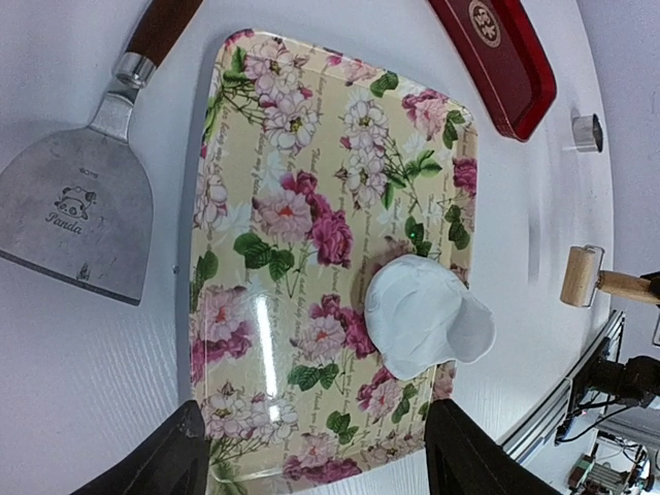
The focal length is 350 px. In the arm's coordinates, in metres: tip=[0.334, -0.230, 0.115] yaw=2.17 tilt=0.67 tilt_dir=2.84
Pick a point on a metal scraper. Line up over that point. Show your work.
Metal scraper: at (83, 217)
Spot straight below the gripper: (218, 325)
Offset right in the image ≈ -0.070 m
Offset up in the image ≈ 0.061 m
Image right, in the arm's axes = (cos(yaw), sin(yaw)) = (cos(2.17), sin(2.17)) = (-0.564, 0.826)
Image up, in the arm's axes = (-sin(yaw), cos(yaw)) = (-0.826, -0.564)
Move = offset right × image right + offset up × image up = -0.070 × (-0.564, 0.826) + 0.061 × (-0.826, -0.564) = (-0.011, -0.092) m
New position = tip + move = (0.334, -0.230) + (-0.011, -0.092) = (0.323, -0.322) m
Length of the move = √((-0.011)² + (-0.092)²) = 0.093 m
Lined up to begin with (within 0.02 m)? 0.093 ≥ 0.02, so no
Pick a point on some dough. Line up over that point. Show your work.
Dough: at (423, 315)
Spot straight below the gripper: (218, 325)
Offset right in the image ≈ 0.137 m
Offset up in the image ≈ -0.008 m (measured in the arm's xy plane; from this camera angle, the point appears above the landing spot)
Image right, in the arm's axes = (cos(yaw), sin(yaw)) = (cos(2.17), sin(2.17)) = (-0.564, 0.826)
Image up, in the arm's axes = (-sin(yaw), cos(yaw)) = (-0.826, -0.564)
Move = offset right × image right + offset up × image up = 0.137 × (-0.564, 0.826) + (-0.008) × (-0.826, -0.564) = (-0.071, 0.118) m
New position = tip + move = (0.334, -0.230) + (-0.071, 0.118) = (0.263, -0.112) m
Length of the move = √((-0.071)² + 0.118²) = 0.138 m
Lined up to begin with (within 0.02 m)? 0.138 ≥ 0.02, so no
